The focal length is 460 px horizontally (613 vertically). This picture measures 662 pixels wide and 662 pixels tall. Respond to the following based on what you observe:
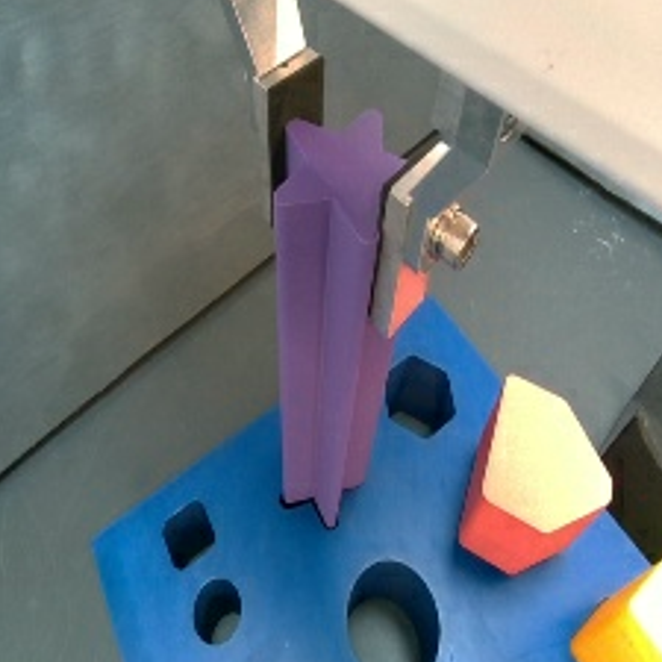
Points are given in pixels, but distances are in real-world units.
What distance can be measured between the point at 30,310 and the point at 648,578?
0.347 m

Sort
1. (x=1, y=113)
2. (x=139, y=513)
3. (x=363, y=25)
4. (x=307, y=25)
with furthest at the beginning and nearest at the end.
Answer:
(x=363, y=25) → (x=307, y=25) → (x=1, y=113) → (x=139, y=513)

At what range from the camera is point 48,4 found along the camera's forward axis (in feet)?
0.955

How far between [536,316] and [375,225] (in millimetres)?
283

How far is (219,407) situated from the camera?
12.58 inches

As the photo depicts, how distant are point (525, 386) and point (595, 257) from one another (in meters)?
0.242

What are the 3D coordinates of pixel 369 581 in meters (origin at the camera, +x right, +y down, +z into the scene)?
(0.020, 0.097, 0.237)

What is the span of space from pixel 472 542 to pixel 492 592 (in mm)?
24

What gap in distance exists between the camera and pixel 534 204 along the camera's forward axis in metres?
0.434

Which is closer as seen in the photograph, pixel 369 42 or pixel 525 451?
pixel 525 451

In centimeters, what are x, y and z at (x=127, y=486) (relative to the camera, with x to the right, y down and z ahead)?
(-13.1, 7.6, 28.9)

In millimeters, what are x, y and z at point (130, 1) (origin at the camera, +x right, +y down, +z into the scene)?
(-140, -173, 317)

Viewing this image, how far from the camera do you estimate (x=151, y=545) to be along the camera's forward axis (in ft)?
0.735

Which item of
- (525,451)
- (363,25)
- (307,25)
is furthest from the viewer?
(363,25)

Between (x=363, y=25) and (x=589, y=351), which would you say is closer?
(x=589, y=351)

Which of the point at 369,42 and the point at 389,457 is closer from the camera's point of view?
the point at 389,457

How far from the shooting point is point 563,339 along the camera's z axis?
1.178 ft

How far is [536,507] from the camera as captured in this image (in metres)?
0.188

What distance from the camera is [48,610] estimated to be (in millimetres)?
252

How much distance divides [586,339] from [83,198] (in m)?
0.375

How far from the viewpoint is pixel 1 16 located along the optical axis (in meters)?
0.278

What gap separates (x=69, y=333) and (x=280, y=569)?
194mm

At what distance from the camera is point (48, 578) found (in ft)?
0.855
